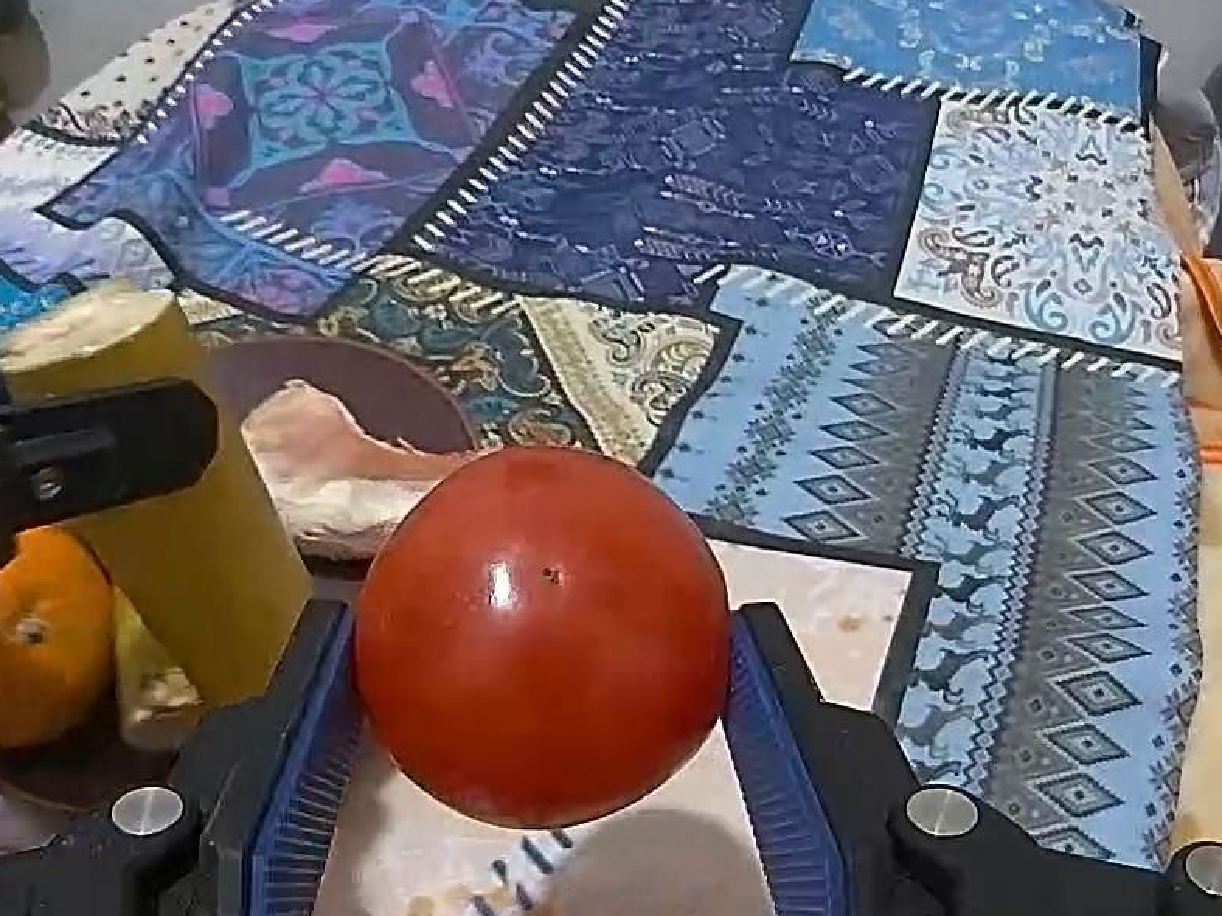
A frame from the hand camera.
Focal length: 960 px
Sweeping sideways from the photo's centre, which direction gets you to the patterned patchwork cloth at [825, 247] before you hit the edge, left or right?
Answer: right
Would the orange at [39, 674] be on the right or left hand side of a person looking over the camera's shoulder?
Answer: left
Suppose a sound pulse were emitted from the camera. Which would it hit later, the round red tomato at [541, 618] or the orange at [39, 674]?
Answer: the orange
Starting from the middle of the photo, should the arm slide left or right to touch the patterned patchwork cloth at [825, 247]?
Answer: right
From the camera's view, would pushing the round red tomato at [541, 618] on its right side make it slide toward the orange at [39, 674]?
Answer: yes
